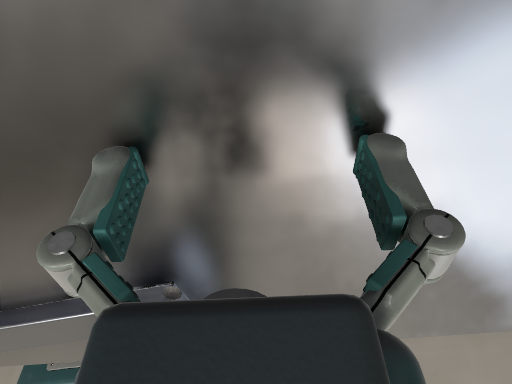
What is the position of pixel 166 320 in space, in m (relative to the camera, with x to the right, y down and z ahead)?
(-0.010, 0.014, 0.039)

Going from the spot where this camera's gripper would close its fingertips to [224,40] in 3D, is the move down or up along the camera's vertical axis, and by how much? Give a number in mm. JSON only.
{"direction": "up", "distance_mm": 28}

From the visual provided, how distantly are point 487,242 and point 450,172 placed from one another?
0.184 feet

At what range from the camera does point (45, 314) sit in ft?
0.626

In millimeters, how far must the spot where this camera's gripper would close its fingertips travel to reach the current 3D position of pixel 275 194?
24

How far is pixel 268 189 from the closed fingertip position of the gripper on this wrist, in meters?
0.020

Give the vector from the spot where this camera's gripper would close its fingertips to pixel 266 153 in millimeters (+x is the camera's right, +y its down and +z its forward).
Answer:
(6, -1, 3)

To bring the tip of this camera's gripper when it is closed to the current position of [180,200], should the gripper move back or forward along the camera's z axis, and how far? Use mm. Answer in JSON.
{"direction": "forward", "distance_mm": 19}

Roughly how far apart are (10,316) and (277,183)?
171mm

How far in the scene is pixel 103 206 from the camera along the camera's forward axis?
0.318 ft

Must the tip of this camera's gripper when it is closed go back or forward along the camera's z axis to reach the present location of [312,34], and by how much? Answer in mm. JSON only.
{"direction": "back", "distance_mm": 26}

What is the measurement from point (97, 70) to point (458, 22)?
0.315 ft

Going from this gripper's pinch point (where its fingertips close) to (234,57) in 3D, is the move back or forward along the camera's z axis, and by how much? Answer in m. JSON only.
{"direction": "back", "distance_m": 0.022}

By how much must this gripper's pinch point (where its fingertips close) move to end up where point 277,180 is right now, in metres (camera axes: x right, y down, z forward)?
(0.010, 0.007, 0.012)

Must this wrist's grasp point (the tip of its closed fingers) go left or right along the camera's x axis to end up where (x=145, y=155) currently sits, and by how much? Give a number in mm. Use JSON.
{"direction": "left", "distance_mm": 35}

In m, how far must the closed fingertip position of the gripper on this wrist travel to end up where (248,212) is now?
0.032

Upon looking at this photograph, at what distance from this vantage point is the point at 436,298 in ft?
0.665

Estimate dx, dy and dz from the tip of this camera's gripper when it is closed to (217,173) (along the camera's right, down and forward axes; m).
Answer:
(-0.011, 0.005, 0.009)

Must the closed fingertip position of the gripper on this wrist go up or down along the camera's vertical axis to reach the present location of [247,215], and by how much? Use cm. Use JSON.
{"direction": "down", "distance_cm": 2.1}

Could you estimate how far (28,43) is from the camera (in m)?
0.094
